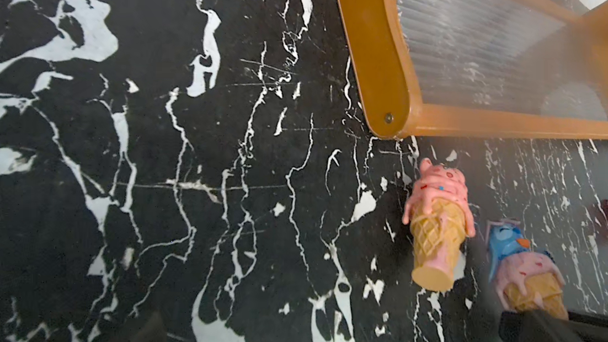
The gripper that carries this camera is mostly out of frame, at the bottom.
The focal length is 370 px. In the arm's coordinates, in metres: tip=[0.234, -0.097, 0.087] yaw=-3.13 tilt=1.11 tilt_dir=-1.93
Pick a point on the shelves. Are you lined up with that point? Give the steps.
Shelves: at (360, 25)
Spot straight below the gripper: (231, 336)
Gap right in the picture: about 0.056 m
Gap up in the picture: about 0.173 m
Picture right, in the arm's axes = (cos(yaw), sin(yaw)) = (cos(-3.13), sin(-3.13)) = (-1.000, -0.012)
Picture up, in the arm's axes = (-sin(yaw), cos(yaw)) = (0.012, -1.000)
Move = gap right * picture right + gap up * picture up = 0.056 * (-1.000, -0.012) + 0.173 * (0.012, -1.000) = (-0.054, -0.174) m
New position = tip + move = (0.234, -0.097) + (-0.054, -0.174) = (0.180, -0.271) m
Distance to move = sqrt((-0.054)^2 + (-0.174)^2) = 0.182 m
Lined up (within 0.02 m)? 0.182 >= 0.02, so no
